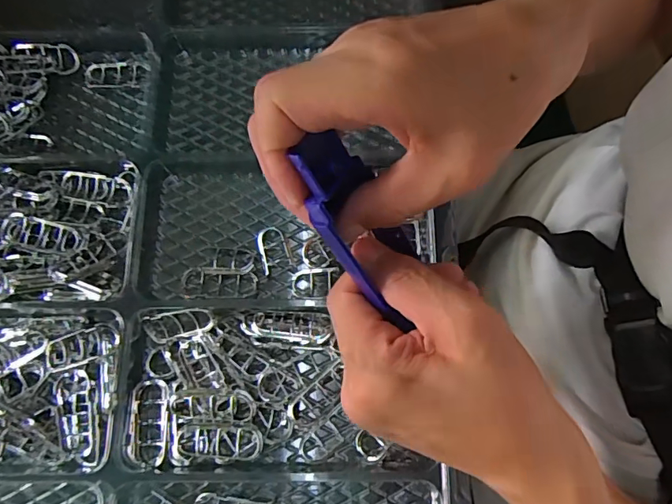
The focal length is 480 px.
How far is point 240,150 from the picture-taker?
36.5 cm

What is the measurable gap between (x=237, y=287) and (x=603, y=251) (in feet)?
0.797

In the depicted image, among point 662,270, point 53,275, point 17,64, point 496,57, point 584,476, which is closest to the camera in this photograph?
point 496,57

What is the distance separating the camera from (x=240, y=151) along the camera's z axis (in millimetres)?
364

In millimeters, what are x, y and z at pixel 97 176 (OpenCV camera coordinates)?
(-170, -54, 350)

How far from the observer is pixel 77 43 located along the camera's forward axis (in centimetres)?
38.9

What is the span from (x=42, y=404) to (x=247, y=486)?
14.3 cm

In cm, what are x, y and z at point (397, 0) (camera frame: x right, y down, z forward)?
(5.0, -20.2, 39.0)

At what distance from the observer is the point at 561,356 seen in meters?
0.307

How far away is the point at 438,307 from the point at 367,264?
39 mm

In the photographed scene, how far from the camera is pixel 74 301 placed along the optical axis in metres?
0.323

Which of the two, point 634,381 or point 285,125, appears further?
point 634,381

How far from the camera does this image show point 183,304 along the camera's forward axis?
31.8cm

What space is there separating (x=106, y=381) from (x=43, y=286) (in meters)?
0.076

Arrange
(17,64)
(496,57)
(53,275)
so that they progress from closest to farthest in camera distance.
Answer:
(496,57) → (53,275) → (17,64)

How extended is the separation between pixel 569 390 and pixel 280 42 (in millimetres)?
327

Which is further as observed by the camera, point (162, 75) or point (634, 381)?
point (162, 75)

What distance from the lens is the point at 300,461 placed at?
305 millimetres

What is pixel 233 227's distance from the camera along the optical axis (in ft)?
1.157

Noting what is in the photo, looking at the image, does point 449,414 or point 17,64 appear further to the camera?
point 17,64

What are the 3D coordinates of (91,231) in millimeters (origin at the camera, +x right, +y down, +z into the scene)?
(-172, -14, 345)

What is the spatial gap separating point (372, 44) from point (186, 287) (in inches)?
8.93

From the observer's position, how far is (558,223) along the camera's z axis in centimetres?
33.0
